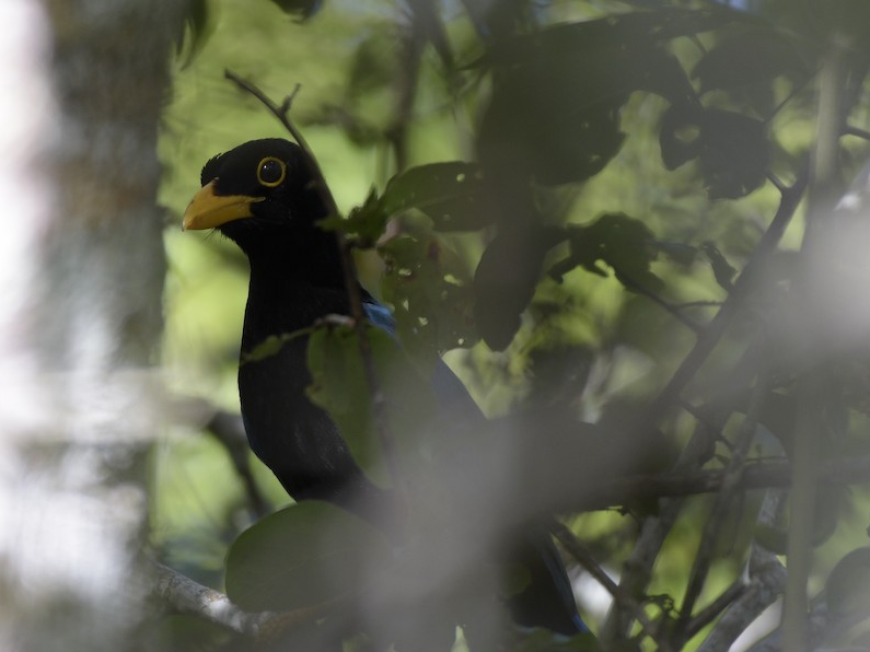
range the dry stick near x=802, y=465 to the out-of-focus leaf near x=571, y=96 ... 0.216 meters
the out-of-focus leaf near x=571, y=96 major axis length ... 0.100 meters
